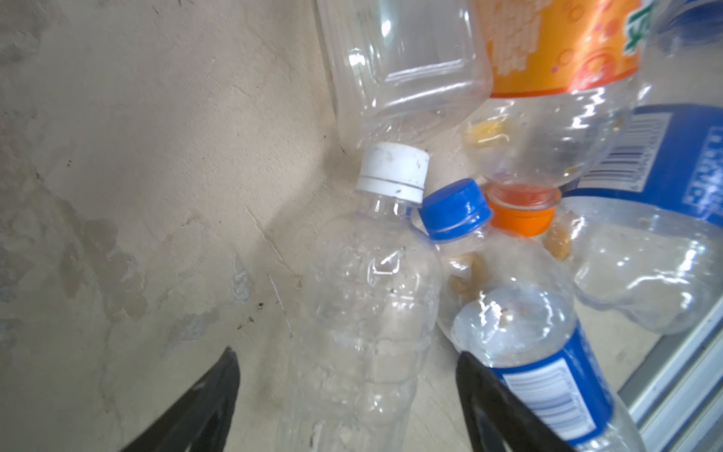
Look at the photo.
Which one, the white cap at 392,174 or the blue-capped bottle at 508,317, is not the rightmost of the two? the white cap
Were the photo printed and hung upside down on a wall, which of the blue-capped bottle at 508,317 or the white cap at 392,174 would be seen nearer the floor? the white cap
Were the photo printed and hung upside down on a wall, which of the white cap at 392,174 or the blue-capped bottle at 508,317 would be seen nearer the floor? the white cap
Shifting the white cap at 392,174 which way, left or right in the camera view, would widen the horizontal gap between it and the blue-capped bottle at 508,317? left
